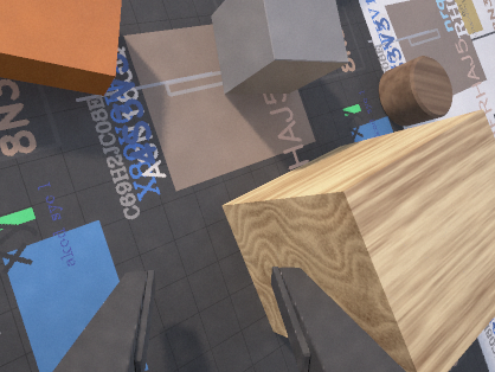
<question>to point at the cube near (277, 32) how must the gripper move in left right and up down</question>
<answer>Right by 2.8 cm, then up by 8.3 cm.</answer>
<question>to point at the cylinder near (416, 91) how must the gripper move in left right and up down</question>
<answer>Right by 12.2 cm, then up by 5.1 cm.</answer>
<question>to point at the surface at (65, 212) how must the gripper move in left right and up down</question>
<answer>Left by 5.6 cm, then up by 1.7 cm.</answer>
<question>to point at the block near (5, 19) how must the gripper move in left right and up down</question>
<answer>Left by 6.9 cm, then up by 8.7 cm.</answer>
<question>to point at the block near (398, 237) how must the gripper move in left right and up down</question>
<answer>Right by 5.5 cm, then up by 2.4 cm.</answer>
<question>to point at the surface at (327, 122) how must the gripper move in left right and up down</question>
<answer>Right by 7.1 cm, then up by 3.4 cm.</answer>
